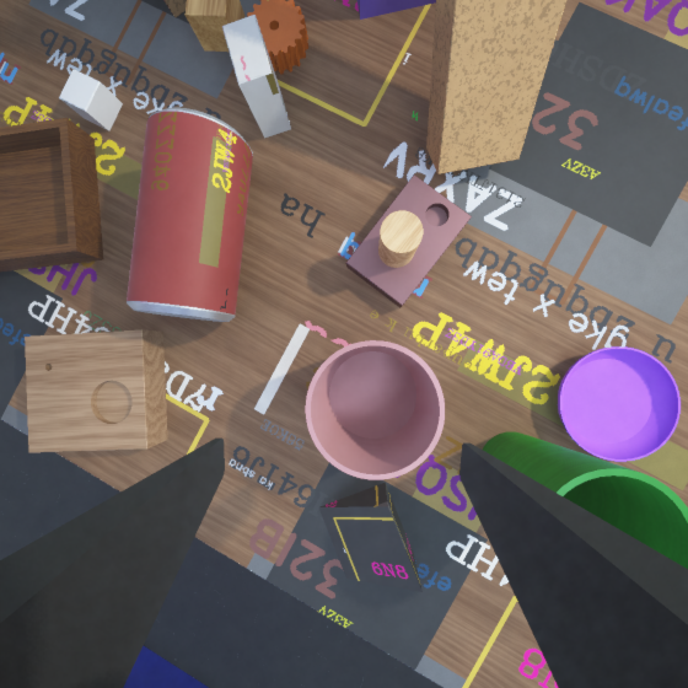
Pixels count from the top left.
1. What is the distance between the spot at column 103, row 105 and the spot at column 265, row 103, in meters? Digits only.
0.134
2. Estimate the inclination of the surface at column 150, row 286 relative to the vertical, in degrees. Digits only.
85
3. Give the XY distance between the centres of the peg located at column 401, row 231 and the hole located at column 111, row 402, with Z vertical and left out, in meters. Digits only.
0.229
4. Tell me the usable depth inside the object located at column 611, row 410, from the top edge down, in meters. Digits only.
0.012
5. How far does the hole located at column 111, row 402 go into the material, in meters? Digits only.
0.005
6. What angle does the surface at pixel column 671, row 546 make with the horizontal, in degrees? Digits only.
84
